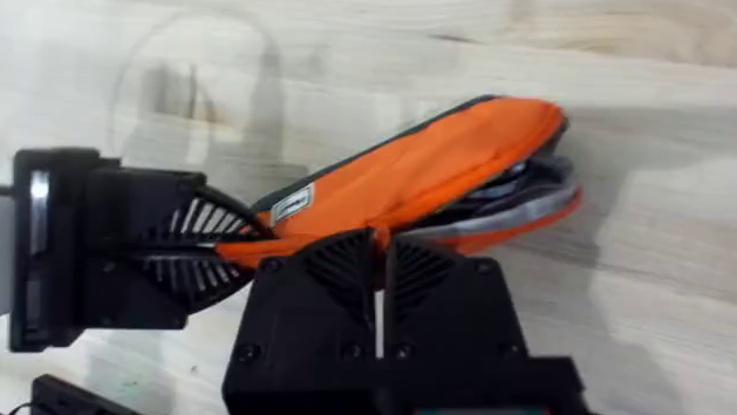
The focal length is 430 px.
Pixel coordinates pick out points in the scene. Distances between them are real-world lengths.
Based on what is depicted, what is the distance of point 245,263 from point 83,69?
29.6 cm

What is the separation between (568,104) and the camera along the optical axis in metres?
0.282

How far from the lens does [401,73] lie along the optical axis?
1.028 ft

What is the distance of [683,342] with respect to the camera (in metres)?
0.275

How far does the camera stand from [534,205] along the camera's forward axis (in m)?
0.219

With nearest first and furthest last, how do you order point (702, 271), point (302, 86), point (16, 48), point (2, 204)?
point (2, 204)
point (702, 271)
point (302, 86)
point (16, 48)

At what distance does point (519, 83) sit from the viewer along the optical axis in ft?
0.949

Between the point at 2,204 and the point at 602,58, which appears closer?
the point at 2,204

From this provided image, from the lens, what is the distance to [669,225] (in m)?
0.271

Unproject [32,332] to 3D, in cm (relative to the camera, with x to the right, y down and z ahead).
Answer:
(-16.5, 6.1, 21.4)

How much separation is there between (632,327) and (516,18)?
0.221m

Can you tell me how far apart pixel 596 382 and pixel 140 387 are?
0.402 m

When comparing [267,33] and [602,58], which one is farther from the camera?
[267,33]

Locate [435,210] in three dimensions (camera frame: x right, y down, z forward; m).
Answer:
(0.034, 0.001, 0.219)

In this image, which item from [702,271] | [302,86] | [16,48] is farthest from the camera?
[16,48]

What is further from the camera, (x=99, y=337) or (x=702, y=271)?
(x=99, y=337)

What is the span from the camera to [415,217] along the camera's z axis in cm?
21.9

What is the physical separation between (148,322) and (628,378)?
0.304 m

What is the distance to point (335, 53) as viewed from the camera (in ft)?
1.074

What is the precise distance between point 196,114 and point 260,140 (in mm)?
67

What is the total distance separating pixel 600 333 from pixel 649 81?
168mm

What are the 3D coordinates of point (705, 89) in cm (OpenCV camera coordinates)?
(20.6, -7.2, 25.7)

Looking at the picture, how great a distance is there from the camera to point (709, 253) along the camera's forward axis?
0.266m
